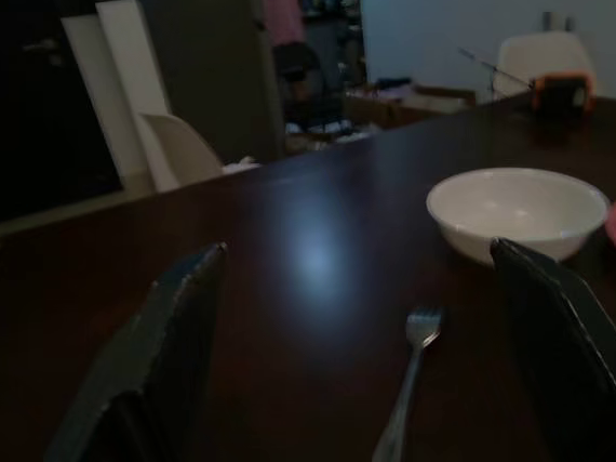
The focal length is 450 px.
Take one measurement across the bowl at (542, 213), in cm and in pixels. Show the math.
Actual size: about 13.9 cm
Opposite edges: (434, 220), (607, 209)
Size in the image = sqrt((607 - 434)^2 + (220 - 209)^2) = 173 px
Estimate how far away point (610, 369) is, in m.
0.067
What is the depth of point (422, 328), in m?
0.316
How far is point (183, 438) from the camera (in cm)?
7.7
